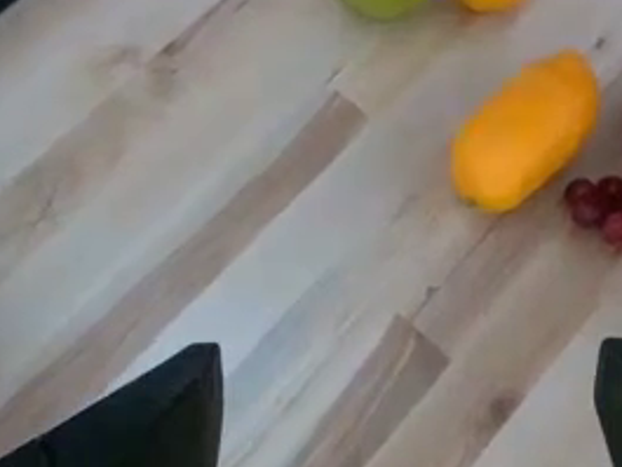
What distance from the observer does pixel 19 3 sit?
0.500m

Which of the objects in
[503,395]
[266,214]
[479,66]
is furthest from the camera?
[479,66]

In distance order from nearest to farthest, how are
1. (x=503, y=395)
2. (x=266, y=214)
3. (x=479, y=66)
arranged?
(x=503, y=395)
(x=266, y=214)
(x=479, y=66)

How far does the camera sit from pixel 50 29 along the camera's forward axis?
1.615ft

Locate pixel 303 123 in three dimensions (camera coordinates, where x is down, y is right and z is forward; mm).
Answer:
(-68, -4, 473)

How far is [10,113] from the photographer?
47.1cm

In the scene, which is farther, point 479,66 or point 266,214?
point 479,66

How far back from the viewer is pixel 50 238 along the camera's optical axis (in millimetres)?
444

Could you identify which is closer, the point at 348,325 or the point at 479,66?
the point at 348,325

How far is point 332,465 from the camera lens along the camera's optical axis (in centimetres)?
40.2

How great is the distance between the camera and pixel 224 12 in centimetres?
50.0

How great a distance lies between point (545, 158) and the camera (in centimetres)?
42.2

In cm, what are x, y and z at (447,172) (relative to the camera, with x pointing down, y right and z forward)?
(-3.7, 8.3, 46.3)

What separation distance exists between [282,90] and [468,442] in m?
0.239

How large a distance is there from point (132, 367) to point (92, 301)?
4.5cm

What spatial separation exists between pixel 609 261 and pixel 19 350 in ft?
1.117

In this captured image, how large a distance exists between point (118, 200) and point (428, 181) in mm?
185

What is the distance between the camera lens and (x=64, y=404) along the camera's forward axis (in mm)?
411

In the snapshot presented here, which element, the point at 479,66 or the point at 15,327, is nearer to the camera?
the point at 15,327

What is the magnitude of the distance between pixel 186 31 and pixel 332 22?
3.71 inches

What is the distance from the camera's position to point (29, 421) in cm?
40.8

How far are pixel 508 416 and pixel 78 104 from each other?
1.033 feet

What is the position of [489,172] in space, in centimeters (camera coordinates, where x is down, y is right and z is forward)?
(-3.4, 9.9, 41.9)
